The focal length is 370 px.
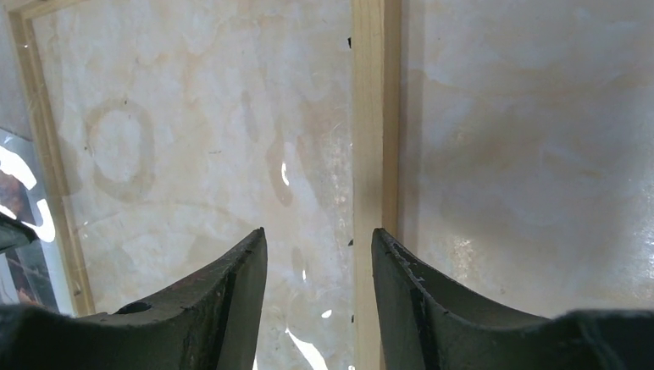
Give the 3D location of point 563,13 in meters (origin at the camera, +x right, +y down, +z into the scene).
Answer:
(0.079, -0.057, 0.120)

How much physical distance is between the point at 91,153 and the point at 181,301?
33.8 cm

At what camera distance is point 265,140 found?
211mm

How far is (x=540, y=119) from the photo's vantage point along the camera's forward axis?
0.131m

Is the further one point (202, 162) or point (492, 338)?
point (202, 162)

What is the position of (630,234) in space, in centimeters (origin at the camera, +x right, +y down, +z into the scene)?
(10.4, 1.7, 12.3)

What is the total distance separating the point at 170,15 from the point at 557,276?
0.845ft

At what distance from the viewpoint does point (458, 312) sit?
6.9 centimetres

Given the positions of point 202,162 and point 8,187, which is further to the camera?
point 8,187

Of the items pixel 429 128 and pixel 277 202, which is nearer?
pixel 429 128

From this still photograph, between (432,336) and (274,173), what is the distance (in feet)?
0.523

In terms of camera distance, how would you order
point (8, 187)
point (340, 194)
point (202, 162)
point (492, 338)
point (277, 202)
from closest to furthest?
point (492, 338) < point (340, 194) < point (277, 202) < point (202, 162) < point (8, 187)

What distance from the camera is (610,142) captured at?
0.396 ft

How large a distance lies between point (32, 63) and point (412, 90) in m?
0.411

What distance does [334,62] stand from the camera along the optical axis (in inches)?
6.87

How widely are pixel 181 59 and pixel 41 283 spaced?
19.31 inches

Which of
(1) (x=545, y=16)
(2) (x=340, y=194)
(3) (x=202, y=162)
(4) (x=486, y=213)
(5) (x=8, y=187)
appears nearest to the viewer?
(1) (x=545, y=16)

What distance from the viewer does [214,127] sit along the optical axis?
235 mm

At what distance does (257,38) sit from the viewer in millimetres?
198

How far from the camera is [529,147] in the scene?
13.5cm

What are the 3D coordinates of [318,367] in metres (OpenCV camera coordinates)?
(-0.005, 0.114, 0.229)

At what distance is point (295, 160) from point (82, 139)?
0.268 meters

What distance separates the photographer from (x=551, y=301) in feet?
0.466
